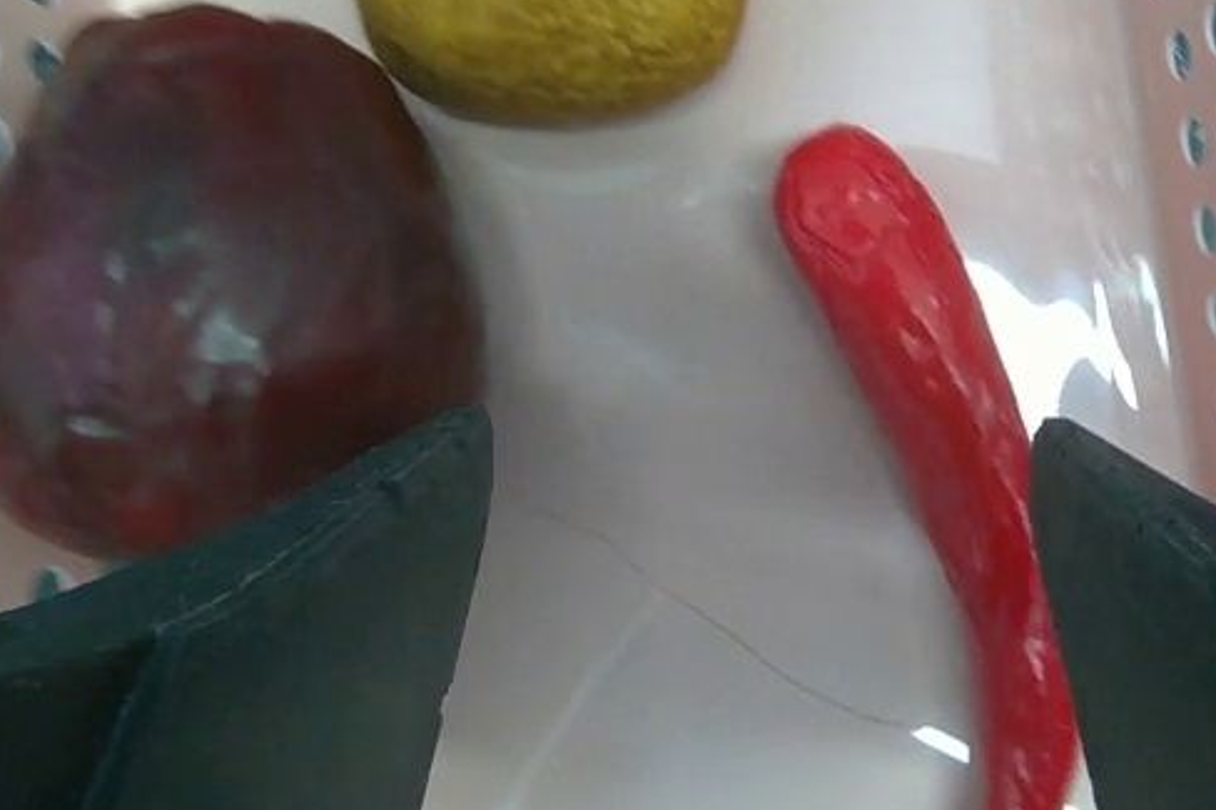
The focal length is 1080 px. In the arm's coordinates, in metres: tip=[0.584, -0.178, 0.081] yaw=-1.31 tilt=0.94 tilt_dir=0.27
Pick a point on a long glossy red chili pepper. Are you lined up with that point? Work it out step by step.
Long glossy red chili pepper: at (873, 252)
Going straight down, the gripper lands at: (761, 426)
Gap right in the picture ≈ 0.018 m
Gap up in the picture ≈ 0.029 m
Picture right, in the arm's axes = (cos(yaw), sin(yaw)) = (cos(-1.31), sin(-1.31)) = (0.258, -0.966)
Picture up, in the arm's axes = (-sin(yaw), cos(yaw)) = (0.966, 0.258)
Move = gap right * picture right + gap up * picture up = 0.018 * (0.258, -0.966) + 0.029 * (0.966, 0.258) = (0.033, -0.010) m
New position = tip + move = (0.584, -0.178) + (0.033, -0.010) = (0.617, -0.188) m
Distance to move = sqrt(0.033^2 + (-0.010)^2) = 0.034 m
Lined up (within 0.02 m)? 0.034 >= 0.02, so no
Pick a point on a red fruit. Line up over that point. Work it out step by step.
Red fruit: at (220, 310)
Going straight down, the gripper lands at: (761, 426)
Gap right in the picture ≈ -0.067 m
Gap up in the picture ≈ 0.018 m
Picture right, in the arm's axes = (cos(yaw), sin(yaw)) = (cos(-1.31), sin(-1.31)) = (0.258, -0.966)
Picture up, in the arm's axes = (-sin(yaw), cos(yaw)) = (0.966, 0.258)
Move = gap right * picture right + gap up * picture up = -0.067 * (0.258, -0.966) + 0.018 * (0.966, 0.258) = (0.000, 0.069) m
New position = tip + move = (0.584, -0.178) + (0.000, 0.069) = (0.584, -0.109) m
Distance to move = sqrt(0.000^2 + 0.069^2) = 0.069 m
Lined up to begin with (within 0.02 m)? 0.069 >= 0.02, so no
